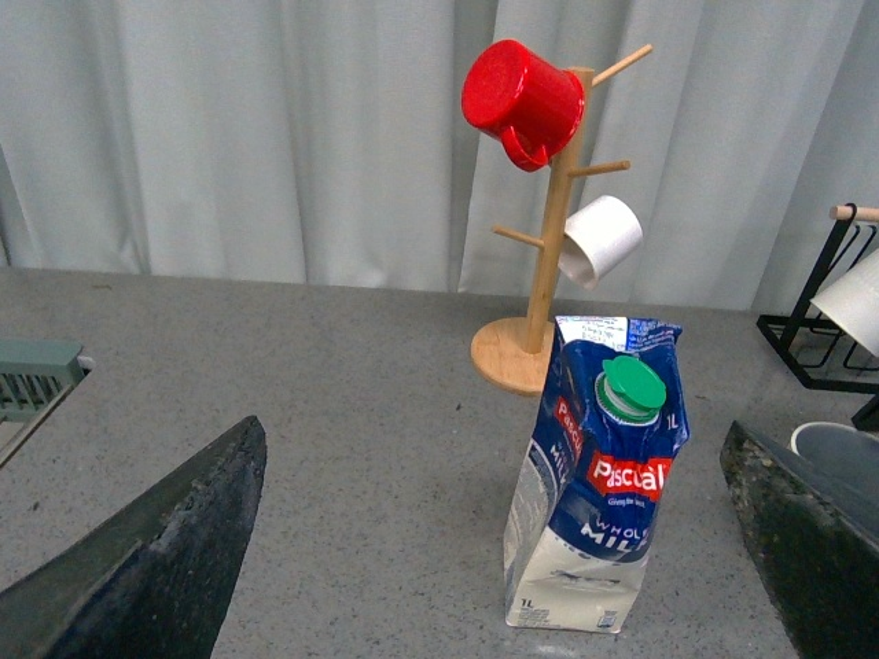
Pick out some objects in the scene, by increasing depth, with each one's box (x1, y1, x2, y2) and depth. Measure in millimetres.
1. blue milk carton: [504, 317, 689, 633]; 254 mm
2. red mug: [461, 40, 585, 172]; 384 mm
3. gray cup: [790, 421, 879, 504]; 391 mm
4. white mug: [559, 195, 643, 290]; 509 mm
5. white mug: [812, 250, 879, 356]; 526 mm
6. gray-green plastic object: [0, 339, 85, 421]; 543 mm
7. wooden mug rack: [471, 44, 652, 395]; 581 mm
8. black wire dish rack: [757, 203, 879, 430]; 637 mm

